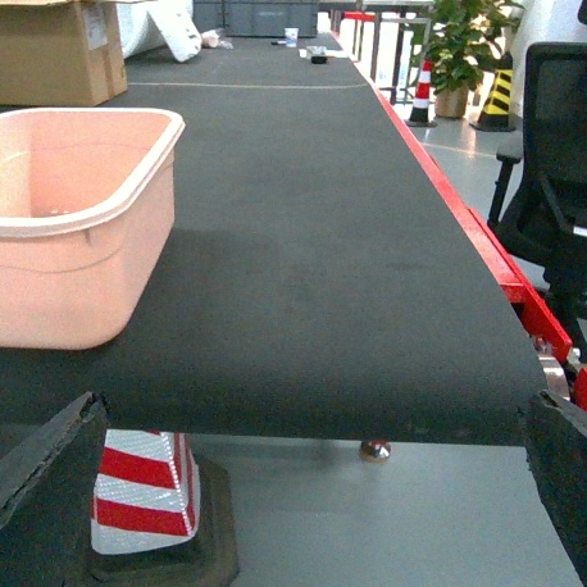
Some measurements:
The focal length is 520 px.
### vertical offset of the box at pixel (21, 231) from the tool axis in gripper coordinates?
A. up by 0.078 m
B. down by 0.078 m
B.

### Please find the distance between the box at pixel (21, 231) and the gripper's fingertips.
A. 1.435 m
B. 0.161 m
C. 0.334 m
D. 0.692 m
C.

